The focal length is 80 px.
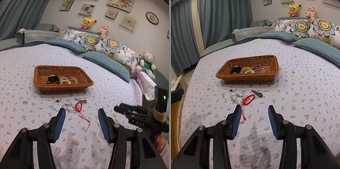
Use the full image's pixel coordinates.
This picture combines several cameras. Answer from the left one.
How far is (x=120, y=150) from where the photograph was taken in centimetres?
4.3

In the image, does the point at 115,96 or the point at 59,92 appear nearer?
the point at 59,92

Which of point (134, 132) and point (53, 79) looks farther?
point (53, 79)

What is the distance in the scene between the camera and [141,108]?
19.8 centimetres

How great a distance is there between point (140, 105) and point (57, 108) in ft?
1.94

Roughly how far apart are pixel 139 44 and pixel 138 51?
0.492 ft

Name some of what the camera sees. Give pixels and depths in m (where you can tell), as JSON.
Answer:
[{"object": "bed", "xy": [18, 73], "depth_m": 0.344}, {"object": "rectangular woven basket", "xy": [63, 88], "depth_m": 0.338}, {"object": "quilted bedspread", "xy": [12, 73]}, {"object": "red cord", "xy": [78, 106]}, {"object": "wicker basket", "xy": [41, 85], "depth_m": 0.270}]

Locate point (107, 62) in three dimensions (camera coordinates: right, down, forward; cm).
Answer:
(26.2, -25.2, 87.4)

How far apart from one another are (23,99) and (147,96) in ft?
2.61

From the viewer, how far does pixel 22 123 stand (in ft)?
0.55

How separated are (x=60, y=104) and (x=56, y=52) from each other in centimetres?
72.2

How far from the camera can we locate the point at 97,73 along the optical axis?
73.2cm

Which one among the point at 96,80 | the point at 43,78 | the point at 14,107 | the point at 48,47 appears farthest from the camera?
the point at 48,47

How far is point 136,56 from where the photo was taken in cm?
91.5

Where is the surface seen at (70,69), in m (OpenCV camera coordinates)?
(-0.089, -0.096, 0.489)

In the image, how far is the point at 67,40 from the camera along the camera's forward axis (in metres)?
1.06

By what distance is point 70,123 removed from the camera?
0.813 feet

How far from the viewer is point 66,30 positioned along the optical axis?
1.17m
